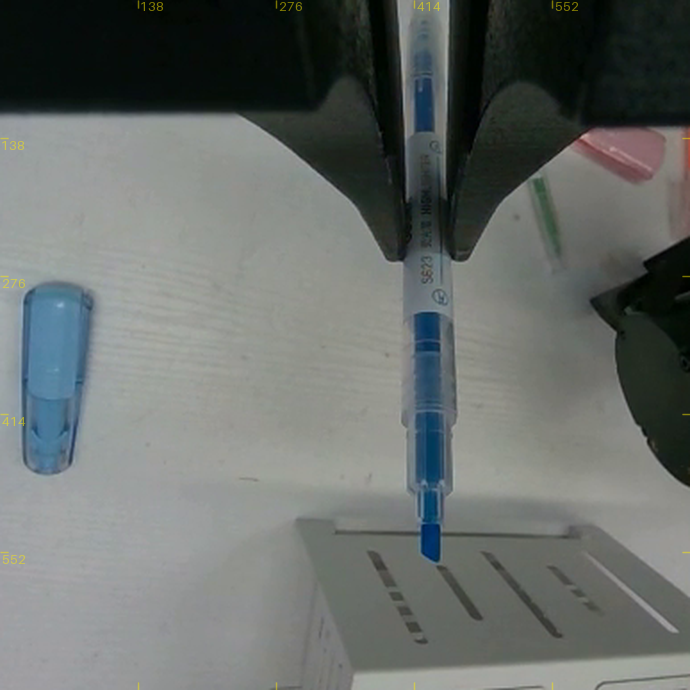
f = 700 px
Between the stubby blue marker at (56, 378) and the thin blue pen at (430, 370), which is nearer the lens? the thin blue pen
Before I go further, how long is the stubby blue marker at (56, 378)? 3.4 inches
